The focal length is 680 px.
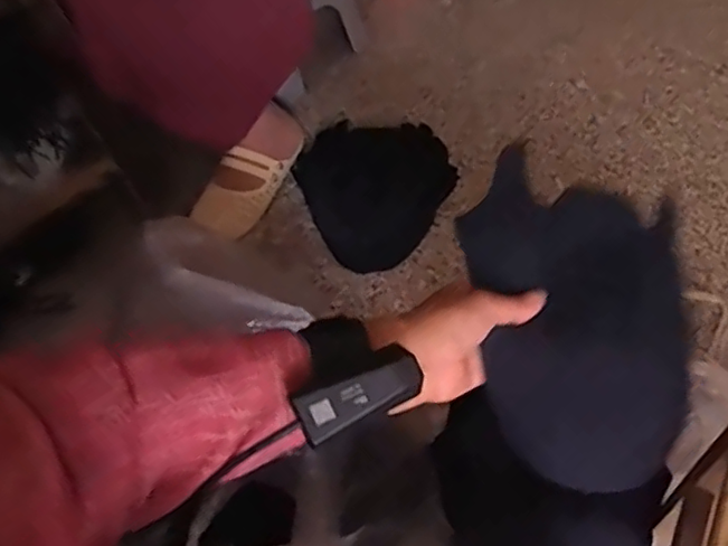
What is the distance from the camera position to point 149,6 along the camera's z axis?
82.4 centimetres

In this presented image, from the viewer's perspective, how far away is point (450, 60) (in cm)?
119.9

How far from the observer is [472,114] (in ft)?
3.706

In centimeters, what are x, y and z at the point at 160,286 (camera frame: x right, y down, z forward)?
(-18.3, 1.3, 64.5)

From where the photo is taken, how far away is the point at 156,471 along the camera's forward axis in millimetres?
355

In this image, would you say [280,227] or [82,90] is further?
[280,227]

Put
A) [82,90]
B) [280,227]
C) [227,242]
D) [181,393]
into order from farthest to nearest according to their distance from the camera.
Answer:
[280,227], [82,90], [227,242], [181,393]

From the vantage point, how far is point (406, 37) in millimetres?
1224

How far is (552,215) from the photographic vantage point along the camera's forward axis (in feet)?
1.653

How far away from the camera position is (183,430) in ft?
1.175

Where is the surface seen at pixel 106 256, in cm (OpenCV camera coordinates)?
(-36.7, -2.2, 102.8)

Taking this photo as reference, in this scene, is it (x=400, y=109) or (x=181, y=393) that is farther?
(x=400, y=109)

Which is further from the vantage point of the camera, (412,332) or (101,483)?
(412,332)

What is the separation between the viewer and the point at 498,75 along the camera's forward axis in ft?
3.872

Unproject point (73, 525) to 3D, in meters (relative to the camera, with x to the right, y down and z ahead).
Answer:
(-0.114, 0.100, 0.281)

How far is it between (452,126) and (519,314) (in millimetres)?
697

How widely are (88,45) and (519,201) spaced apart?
0.555 metres

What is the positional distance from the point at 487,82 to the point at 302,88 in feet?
1.034

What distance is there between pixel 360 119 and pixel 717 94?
60.8 centimetres

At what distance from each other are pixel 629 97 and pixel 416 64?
14.56 inches

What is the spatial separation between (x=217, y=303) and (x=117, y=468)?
13.10 inches

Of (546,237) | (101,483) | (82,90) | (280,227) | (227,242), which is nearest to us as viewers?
(101,483)

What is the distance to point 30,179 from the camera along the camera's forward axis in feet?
2.770
